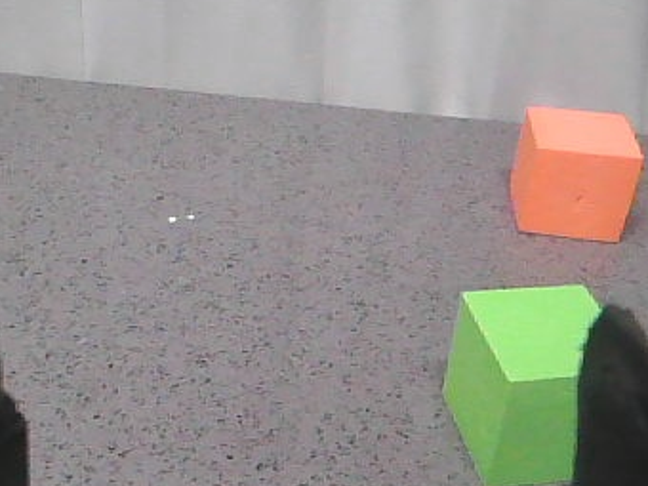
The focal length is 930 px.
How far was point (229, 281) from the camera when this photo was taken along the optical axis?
52.2cm

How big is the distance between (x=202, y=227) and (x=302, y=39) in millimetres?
204

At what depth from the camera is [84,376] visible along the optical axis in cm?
45.0

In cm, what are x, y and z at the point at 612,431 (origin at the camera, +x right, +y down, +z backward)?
(3.1, 2.0, -10.0)

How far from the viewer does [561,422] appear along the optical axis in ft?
1.290

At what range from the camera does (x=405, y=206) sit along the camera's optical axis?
0.601 m

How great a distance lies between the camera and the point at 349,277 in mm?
531

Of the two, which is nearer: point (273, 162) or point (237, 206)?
point (237, 206)

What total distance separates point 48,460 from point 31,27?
1.338 ft

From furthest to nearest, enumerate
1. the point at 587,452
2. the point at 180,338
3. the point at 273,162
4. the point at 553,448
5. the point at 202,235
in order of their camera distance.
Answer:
the point at 273,162 → the point at 202,235 → the point at 180,338 → the point at 553,448 → the point at 587,452

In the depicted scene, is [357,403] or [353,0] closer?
[357,403]

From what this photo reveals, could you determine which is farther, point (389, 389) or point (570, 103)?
point (570, 103)

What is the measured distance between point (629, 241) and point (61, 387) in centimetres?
35.1

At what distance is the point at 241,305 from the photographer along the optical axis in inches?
19.81

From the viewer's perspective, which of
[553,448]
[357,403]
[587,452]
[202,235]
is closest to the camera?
[587,452]

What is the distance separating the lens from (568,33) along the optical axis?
2.231ft

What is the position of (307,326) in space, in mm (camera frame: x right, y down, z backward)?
(-9, 44, -492)

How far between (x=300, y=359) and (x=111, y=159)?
233 millimetres

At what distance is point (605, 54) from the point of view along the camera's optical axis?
688 mm

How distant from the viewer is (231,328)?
487mm

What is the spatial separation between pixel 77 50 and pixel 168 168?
0.521 ft

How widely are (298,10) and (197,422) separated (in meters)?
0.361

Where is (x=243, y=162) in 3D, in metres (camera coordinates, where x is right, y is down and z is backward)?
(-0.055, -0.054, -0.633)
